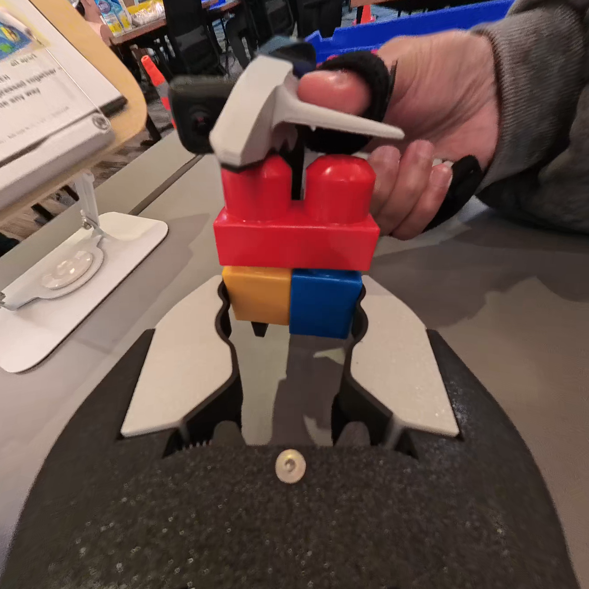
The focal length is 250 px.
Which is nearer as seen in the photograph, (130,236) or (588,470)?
(588,470)

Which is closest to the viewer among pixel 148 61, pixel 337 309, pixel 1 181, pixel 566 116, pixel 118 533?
pixel 118 533

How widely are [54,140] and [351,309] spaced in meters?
0.263

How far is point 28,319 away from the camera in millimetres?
281

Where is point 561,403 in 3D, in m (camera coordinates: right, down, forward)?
(0.159, 0.065, 0.147)

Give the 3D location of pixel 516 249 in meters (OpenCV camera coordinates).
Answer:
(0.192, -0.039, 0.214)

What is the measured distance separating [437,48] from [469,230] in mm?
160

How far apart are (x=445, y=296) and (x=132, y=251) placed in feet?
1.171

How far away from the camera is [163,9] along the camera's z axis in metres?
2.013

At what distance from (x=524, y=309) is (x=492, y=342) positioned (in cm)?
4.0

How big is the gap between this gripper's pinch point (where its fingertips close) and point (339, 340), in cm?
8.1

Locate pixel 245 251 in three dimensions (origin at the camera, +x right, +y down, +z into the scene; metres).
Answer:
(-0.021, -0.018, 0.106)

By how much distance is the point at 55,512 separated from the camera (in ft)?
0.151

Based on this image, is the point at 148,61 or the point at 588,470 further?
the point at 148,61

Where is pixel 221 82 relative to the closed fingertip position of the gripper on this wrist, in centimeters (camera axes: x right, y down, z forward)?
(-4.7, -12.9, 1.8)

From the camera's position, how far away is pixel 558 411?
0.476 feet

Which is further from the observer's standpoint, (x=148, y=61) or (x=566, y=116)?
(x=148, y=61)

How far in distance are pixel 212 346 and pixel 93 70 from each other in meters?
0.310

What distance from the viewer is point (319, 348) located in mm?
197

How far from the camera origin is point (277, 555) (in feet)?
0.127

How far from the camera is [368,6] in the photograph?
1.732 metres

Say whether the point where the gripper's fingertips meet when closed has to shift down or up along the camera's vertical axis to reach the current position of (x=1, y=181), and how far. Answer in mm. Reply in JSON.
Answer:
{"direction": "up", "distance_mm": 70}

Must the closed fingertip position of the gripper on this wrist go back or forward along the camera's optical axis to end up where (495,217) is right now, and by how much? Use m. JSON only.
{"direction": "forward", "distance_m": 0.096}

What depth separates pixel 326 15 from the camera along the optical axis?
1.593 metres

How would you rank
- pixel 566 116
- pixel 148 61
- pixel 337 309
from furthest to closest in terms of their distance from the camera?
pixel 148 61, pixel 566 116, pixel 337 309

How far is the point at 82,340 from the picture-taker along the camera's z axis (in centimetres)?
25.1

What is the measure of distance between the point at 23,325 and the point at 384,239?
40.5 cm
